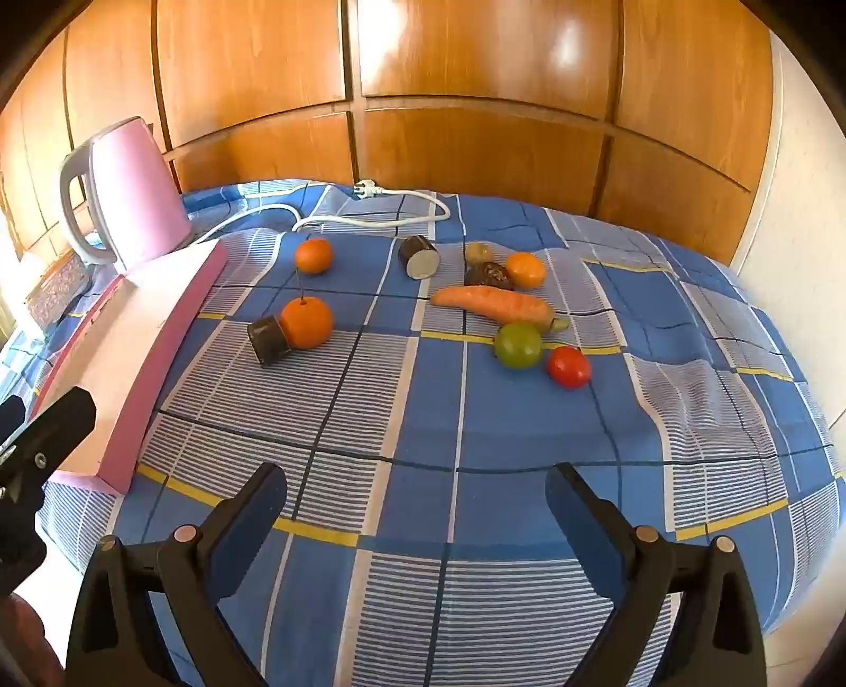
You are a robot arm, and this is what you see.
Q: Would the green tomato seen at column 518, row 340 be narrow enough to fit between fingers spread 0.7 inches apart?
A: No
Q: Using the wrist camera's axes, express the position of the carrot seen at column 503, row 306 relative to the dark wrinkled fruit seen at column 489, row 272 as left/right, up/down and forward/back distances. Use inches. Use signs: + is right and down and forward.
A: 0.1, 1.4, -1.2
Q: Tell me the move, in the camera's own directions (left/right, up/down, forward/back), that brings the green tomato seen at column 518, row 340 to where the carrot seen at column 503, row 306 is. Use inches. Count right and down and forward as positive.
A: 0.0, -1.1, 1.2
